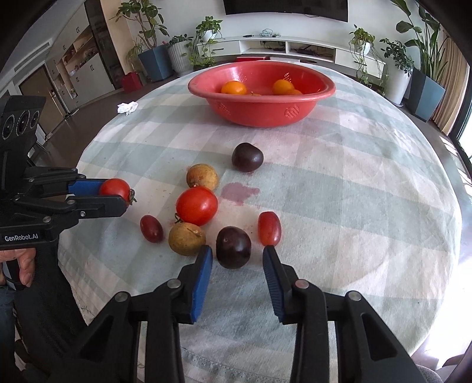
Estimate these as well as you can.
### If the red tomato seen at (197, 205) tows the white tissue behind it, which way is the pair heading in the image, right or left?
right

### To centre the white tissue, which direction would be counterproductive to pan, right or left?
right

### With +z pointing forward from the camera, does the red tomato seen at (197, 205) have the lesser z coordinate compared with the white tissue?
yes

